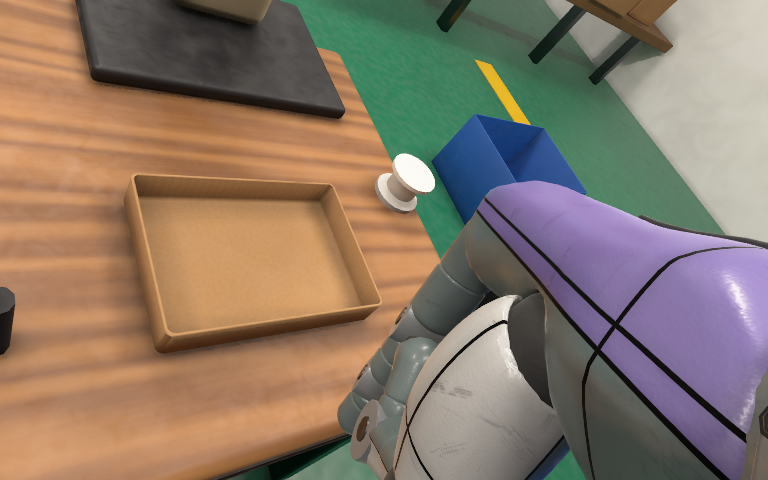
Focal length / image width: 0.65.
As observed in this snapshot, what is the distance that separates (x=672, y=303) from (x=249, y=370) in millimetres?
598

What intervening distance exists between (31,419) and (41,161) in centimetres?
31.3

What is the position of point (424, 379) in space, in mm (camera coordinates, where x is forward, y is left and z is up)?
(98, -8, -27)

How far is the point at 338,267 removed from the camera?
0.775 metres

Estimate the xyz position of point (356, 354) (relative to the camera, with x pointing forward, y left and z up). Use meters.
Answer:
(0.707, 0.039, -0.161)

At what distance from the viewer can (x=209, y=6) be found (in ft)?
2.898

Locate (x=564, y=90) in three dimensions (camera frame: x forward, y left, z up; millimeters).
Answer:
(4564, -1633, 1352)

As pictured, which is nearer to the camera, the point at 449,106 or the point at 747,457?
the point at 747,457

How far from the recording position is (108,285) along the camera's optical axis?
57.3 cm

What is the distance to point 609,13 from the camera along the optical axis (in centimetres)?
423.6

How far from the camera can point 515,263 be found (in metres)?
0.102

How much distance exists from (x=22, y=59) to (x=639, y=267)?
83.8 cm

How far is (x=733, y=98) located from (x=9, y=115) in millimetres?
5668

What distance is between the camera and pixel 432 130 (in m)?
2.807

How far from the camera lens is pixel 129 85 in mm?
746

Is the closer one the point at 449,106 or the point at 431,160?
the point at 431,160

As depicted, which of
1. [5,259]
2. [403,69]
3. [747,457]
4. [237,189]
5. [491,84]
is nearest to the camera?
[747,457]

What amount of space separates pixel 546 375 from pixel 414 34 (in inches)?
142.80

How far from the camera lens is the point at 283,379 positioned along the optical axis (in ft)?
2.052

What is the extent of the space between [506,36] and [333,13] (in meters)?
2.162

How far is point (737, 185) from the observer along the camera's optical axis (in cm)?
471.9

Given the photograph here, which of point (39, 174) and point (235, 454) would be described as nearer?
point (235, 454)

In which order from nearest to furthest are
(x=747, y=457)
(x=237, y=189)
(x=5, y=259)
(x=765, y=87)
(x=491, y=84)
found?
(x=747, y=457), (x=5, y=259), (x=237, y=189), (x=491, y=84), (x=765, y=87)
